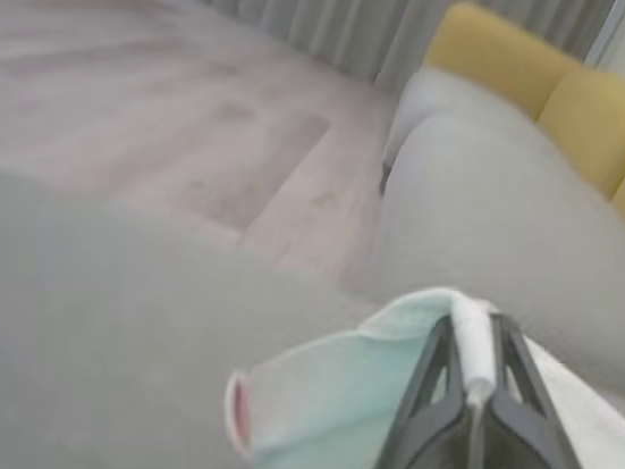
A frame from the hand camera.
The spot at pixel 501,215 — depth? 75.9 centimeters
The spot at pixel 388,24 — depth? 347.4 centimeters
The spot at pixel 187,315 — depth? 31.4 centimeters
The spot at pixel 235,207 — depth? 135.2 centimeters
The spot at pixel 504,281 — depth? 57.9 centimeters
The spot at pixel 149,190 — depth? 128.1 centimeters
